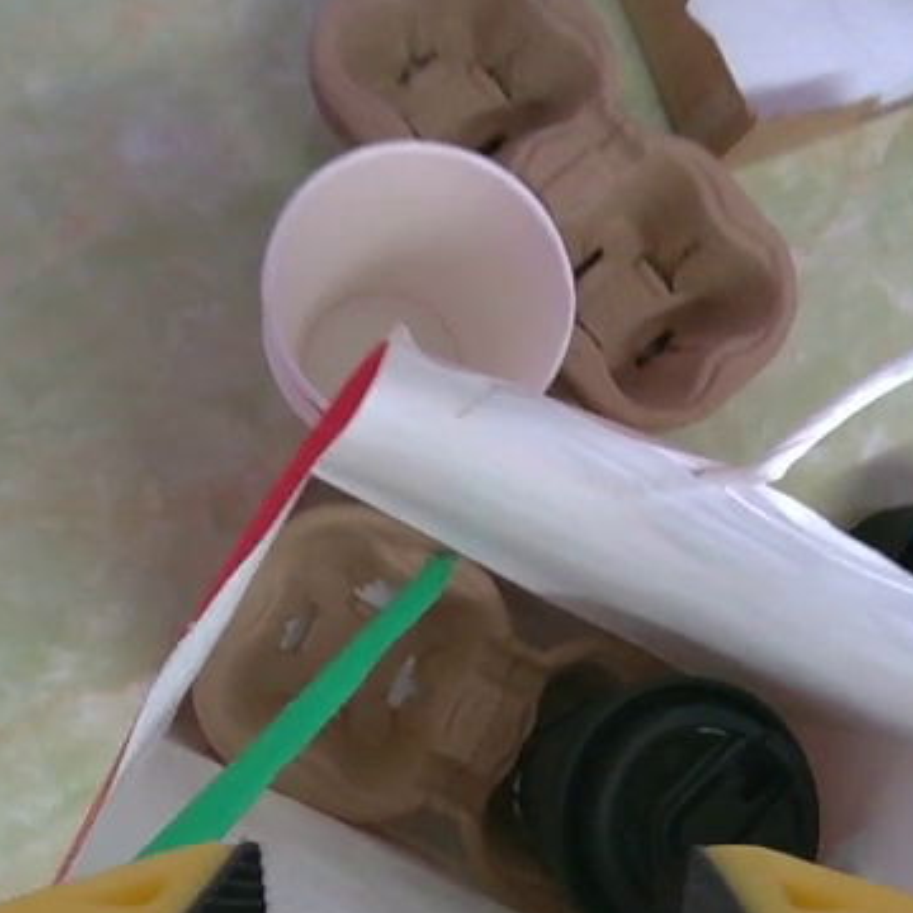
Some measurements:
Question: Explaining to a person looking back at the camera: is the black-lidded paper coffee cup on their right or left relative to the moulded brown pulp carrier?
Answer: Left

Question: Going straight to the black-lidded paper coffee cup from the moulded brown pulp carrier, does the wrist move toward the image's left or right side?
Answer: Right

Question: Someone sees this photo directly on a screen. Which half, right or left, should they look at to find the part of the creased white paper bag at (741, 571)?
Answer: Right

